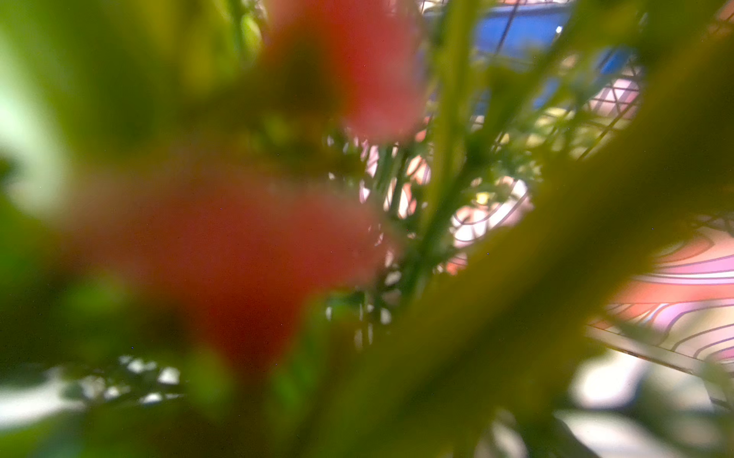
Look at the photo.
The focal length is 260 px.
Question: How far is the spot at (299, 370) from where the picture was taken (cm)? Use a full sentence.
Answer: The range from the camera to the spot at (299, 370) is 7.2 cm.

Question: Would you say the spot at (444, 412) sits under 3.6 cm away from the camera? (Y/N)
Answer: N

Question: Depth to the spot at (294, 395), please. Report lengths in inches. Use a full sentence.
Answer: The estimated depth of the spot at (294, 395) from the camera is 2.7 in.

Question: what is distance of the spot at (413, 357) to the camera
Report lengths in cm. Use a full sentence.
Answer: The spot at (413, 357) sits 6.7 cm from the camera.

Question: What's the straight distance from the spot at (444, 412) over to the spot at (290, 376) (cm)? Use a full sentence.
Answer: The distance separating the spot at (444, 412) and the spot at (290, 376) is roughly 4.1 cm.

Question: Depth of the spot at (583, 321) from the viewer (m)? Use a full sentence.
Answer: The spot at (583, 321) has a depth from the camera of 0.051 m.

